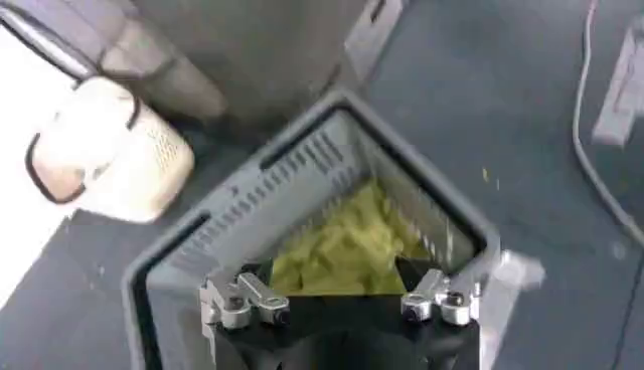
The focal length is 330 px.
Tell me the distance from the camera to the point at x=125, y=356. Tell me briefly.
Looks like 54.6 cm.
